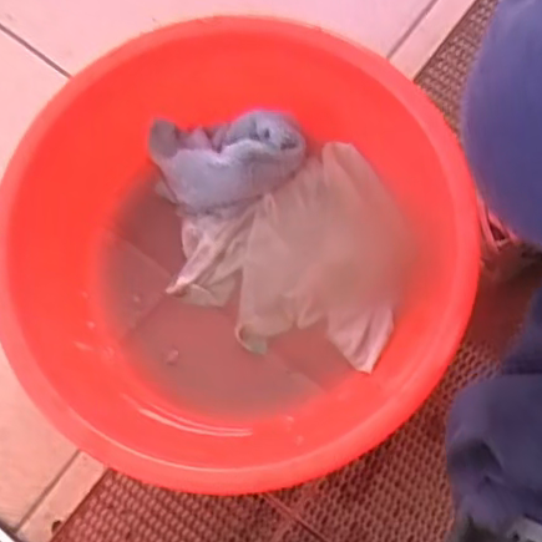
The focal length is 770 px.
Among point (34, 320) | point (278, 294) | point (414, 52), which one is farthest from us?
point (414, 52)

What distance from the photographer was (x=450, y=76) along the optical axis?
72.2 cm

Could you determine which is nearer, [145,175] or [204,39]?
[204,39]

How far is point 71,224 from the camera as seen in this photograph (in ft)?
2.167

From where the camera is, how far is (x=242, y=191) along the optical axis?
0.651 metres

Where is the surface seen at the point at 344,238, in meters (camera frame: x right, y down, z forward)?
(0.063, -0.028, 0.653)

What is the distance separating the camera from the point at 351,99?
2.077 ft

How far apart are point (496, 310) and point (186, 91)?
326 millimetres

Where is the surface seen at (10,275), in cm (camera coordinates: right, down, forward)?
(-20.0, 0.4, 59.6)

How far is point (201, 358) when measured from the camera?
2.145ft

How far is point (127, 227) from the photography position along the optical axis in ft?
2.323

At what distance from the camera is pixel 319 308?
0.655 metres

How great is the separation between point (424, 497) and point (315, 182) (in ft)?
0.921

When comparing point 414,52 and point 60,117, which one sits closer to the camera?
point 60,117

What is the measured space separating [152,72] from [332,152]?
0.542 ft

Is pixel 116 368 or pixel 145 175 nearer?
pixel 116 368

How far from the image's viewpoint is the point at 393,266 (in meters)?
0.641

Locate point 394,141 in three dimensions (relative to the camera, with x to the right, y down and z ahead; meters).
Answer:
(0.100, -0.105, 0.620)

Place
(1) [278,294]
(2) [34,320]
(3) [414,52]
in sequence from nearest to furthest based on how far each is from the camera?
(2) [34,320] < (1) [278,294] < (3) [414,52]

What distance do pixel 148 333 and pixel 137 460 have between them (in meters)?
0.149

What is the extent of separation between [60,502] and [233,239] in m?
0.268

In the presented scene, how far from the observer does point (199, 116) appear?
2.266ft

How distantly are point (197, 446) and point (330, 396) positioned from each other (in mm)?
115
